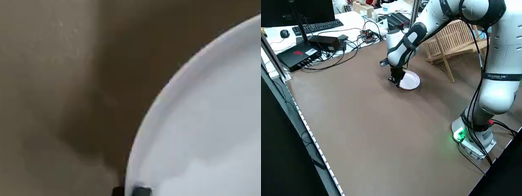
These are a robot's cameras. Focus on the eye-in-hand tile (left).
Which has the larger distance to the camera, the surface at (51, 187) or the surface at (179, 109)? Answer: surface at (51, 187)
What distance is the surface at (148, 131) from the camera at? Use inches. No need to be exact. Answer: 6
Checking: how far is the surface at (146, 137) from the surface at (51, 187)? Use inches. No need to be exact. Answer: 2
Camera distance of the surface at (146, 137)? Use inches. No need to be exact. Answer: 6
Camera-to-surface at (70, 108) range? Use inches. No need to be exact. Answer: 6
I'd like the distance from the camera to the surface at (233, 140). Use inches. No need to be exact. Answer: 6
